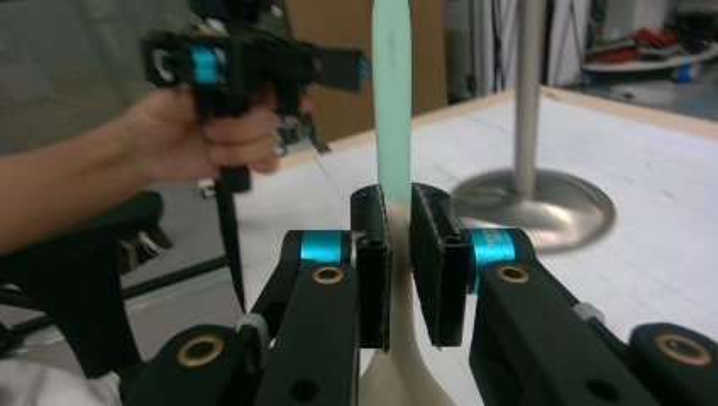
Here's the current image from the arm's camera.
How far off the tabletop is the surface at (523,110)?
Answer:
Its height is 98 mm.
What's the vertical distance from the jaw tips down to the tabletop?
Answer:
The drop is 140 mm.
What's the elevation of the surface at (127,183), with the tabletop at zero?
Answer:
Its height is 97 mm.
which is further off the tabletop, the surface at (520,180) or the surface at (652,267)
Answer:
The surface at (520,180) is higher.
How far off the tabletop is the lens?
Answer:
It's 201 mm up.
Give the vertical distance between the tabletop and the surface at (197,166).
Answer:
Its height is 101 mm.
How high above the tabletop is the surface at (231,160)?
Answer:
It's 107 mm up.
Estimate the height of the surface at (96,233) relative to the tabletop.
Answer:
It's 39 mm up.
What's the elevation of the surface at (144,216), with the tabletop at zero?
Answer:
It's 38 mm up.
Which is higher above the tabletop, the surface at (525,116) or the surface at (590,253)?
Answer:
It's the surface at (525,116).
